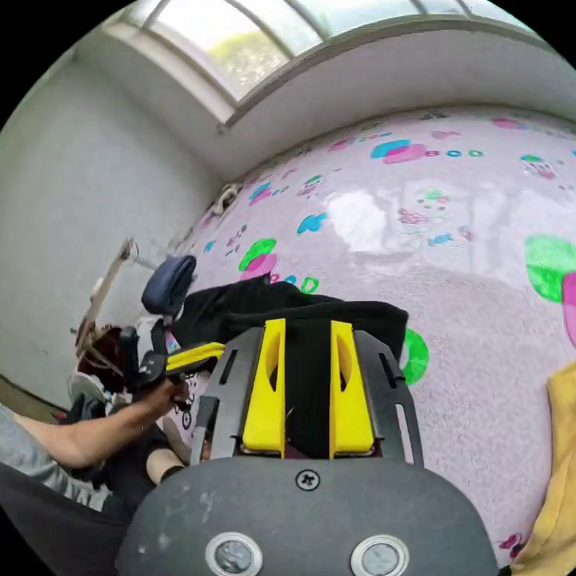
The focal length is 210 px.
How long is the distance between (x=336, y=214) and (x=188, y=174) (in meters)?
3.845

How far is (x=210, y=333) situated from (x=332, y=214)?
3.042 feet

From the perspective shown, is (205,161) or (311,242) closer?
(311,242)

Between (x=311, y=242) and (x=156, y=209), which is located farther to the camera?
(x=156, y=209)

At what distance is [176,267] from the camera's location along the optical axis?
1.832m

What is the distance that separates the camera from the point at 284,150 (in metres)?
2.947

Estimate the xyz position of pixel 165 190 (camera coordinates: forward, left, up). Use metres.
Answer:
(3.359, 2.312, 1.890)

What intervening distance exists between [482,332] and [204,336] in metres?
1.193

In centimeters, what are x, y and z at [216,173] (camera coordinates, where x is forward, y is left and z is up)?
(395.2, 152.6, 243.6)

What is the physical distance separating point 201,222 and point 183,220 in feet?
1.430

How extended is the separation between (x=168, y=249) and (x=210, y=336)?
3.295 metres

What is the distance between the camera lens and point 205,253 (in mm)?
2252

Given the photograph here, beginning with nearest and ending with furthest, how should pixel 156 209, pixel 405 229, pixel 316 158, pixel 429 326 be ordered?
pixel 429 326 → pixel 405 229 → pixel 316 158 → pixel 156 209

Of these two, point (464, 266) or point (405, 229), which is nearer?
point (464, 266)

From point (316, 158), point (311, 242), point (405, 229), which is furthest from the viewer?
point (316, 158)

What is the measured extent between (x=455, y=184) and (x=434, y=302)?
2.185 ft

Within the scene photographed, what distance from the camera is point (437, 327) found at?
487 millimetres

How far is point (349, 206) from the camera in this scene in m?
1.077

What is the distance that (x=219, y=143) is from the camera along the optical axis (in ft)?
10.360

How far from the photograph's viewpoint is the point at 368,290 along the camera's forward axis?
0.711 meters

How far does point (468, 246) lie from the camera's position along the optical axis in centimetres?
54.1

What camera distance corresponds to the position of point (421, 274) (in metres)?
0.609

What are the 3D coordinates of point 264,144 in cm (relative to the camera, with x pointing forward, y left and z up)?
(294.9, 41.5, 231.8)
